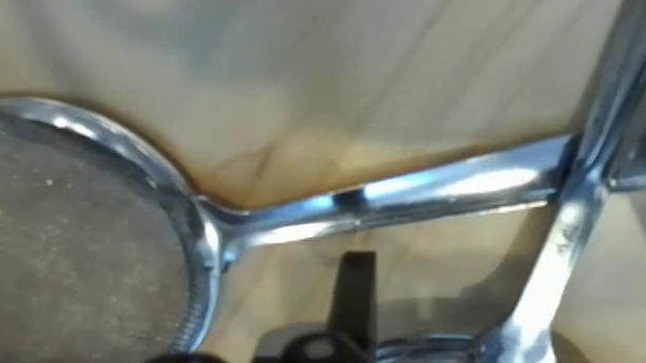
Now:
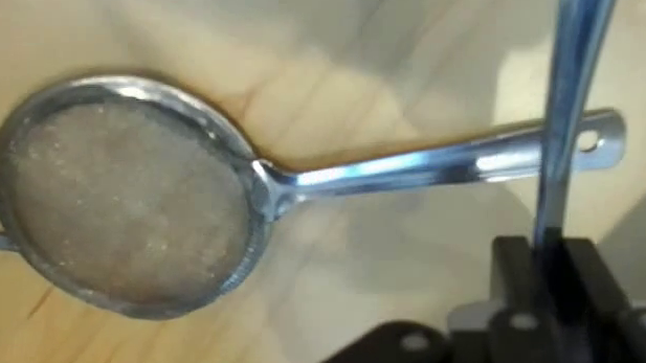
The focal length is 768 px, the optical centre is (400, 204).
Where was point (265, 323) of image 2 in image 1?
out of view
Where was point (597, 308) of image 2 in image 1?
on the gripper
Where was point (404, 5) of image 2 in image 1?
[454, 37]
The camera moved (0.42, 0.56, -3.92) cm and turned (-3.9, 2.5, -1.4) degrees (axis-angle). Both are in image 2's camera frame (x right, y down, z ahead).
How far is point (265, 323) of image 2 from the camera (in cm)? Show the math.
Same point in image 1: out of view, so can't triangulate
Depth by eye ≈ 24.4 cm
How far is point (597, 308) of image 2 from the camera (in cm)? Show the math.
Same point in image 1: it moves with the camera, so can't triangulate
Depth by eye ≈ 13.8 cm
